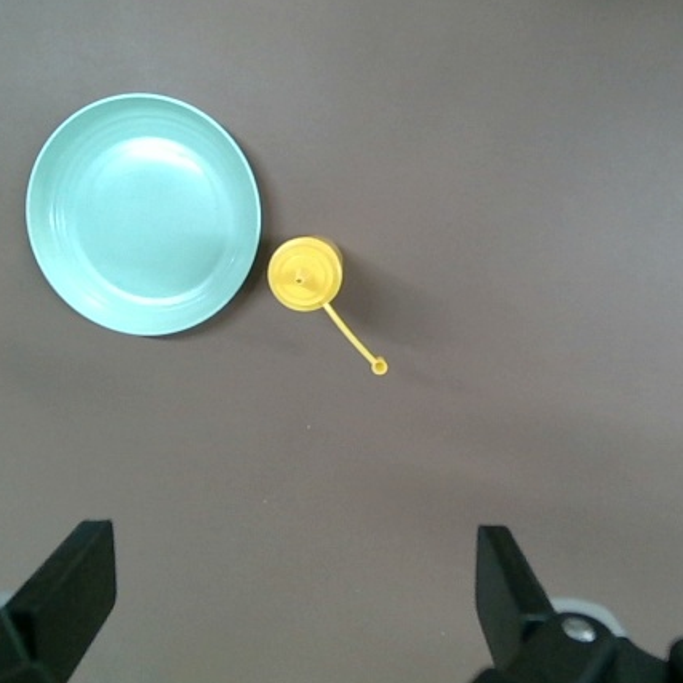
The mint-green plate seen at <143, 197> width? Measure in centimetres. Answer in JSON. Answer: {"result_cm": 19.8}
